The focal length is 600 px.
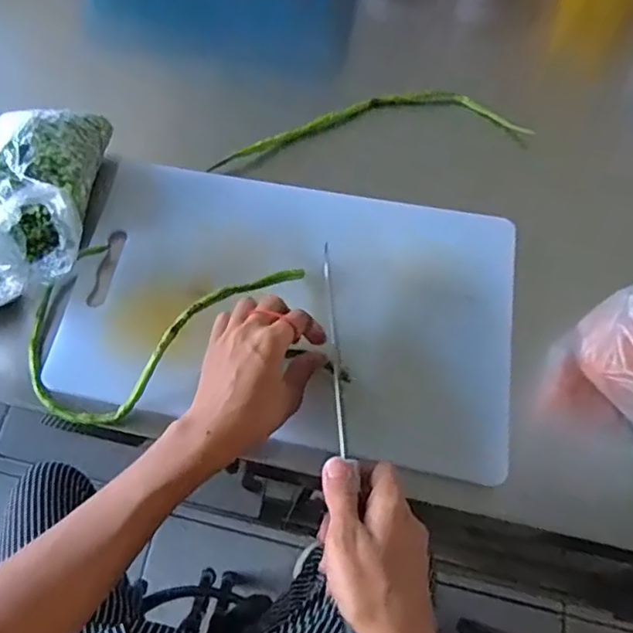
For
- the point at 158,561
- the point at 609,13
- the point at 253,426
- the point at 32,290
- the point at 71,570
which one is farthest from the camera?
the point at 158,561

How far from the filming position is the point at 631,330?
43.6 cm

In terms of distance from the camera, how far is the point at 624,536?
508mm

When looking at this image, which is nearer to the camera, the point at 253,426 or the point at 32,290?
the point at 253,426

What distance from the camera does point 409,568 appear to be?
340 millimetres

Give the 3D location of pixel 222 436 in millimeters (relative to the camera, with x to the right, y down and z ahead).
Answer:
(-63, 77, 373)

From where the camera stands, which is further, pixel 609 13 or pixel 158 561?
pixel 158 561

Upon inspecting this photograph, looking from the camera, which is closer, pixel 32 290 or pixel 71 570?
pixel 71 570

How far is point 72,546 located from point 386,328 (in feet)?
0.946

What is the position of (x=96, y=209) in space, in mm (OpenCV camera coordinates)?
(-202, -96, 514)

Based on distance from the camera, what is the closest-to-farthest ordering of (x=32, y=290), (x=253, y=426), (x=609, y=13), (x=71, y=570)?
(x=71, y=570), (x=253, y=426), (x=32, y=290), (x=609, y=13)

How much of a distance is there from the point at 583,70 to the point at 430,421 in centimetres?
57.5

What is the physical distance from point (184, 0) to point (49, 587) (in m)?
0.673

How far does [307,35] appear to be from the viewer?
30.38 inches

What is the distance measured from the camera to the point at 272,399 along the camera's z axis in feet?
1.298

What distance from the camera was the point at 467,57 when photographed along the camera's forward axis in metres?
0.883

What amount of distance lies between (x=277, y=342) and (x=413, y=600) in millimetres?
168

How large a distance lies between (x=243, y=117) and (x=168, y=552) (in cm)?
84.3

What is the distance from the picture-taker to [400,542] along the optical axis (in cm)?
34.2

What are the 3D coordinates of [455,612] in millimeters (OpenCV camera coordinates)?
(258, 588, 1238)

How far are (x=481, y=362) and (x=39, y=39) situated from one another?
83.4 cm

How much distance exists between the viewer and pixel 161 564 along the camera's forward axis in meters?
1.148

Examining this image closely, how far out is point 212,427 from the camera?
375 mm
